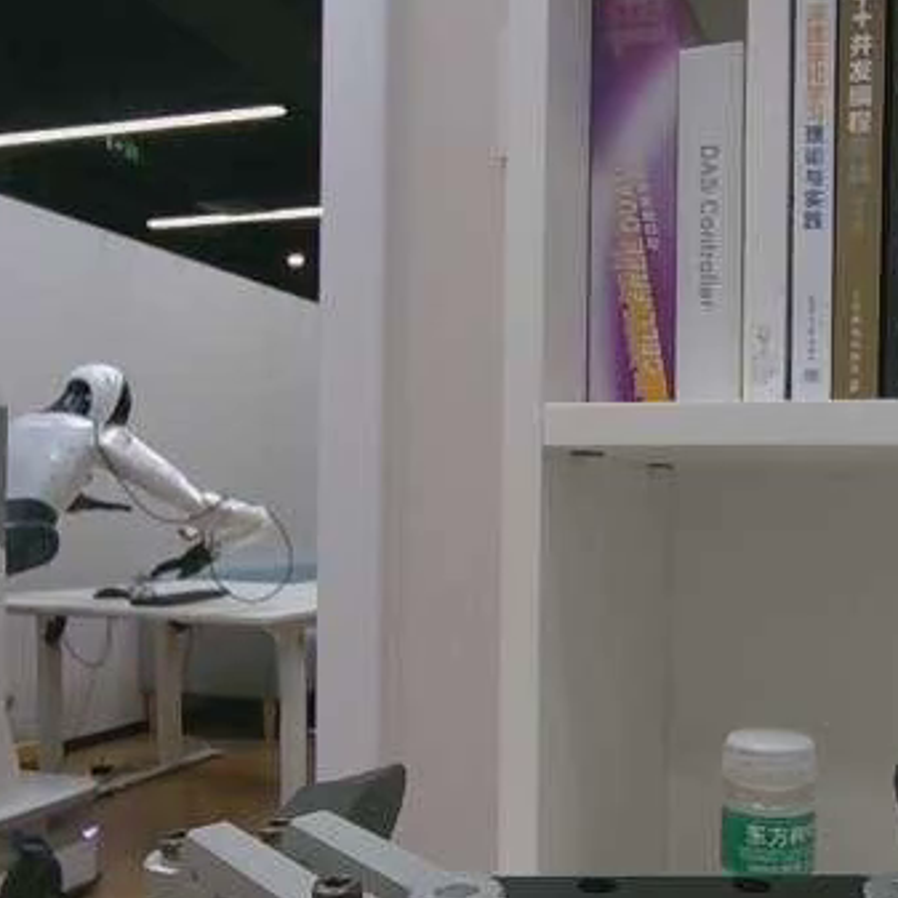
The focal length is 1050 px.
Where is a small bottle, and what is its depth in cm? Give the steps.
Location: (768, 768)
Edge pixels: (726, 803), (814, 803)
Apparent span = 814 - 726 = 88 px
Actual span ≈ 3.7 cm
Distance from the camera = focal length × actual span / apparent span = 1050 × 3.7 / 88 = 44.1 cm
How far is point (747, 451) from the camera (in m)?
0.449
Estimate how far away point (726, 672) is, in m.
0.655
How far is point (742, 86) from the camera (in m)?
0.462
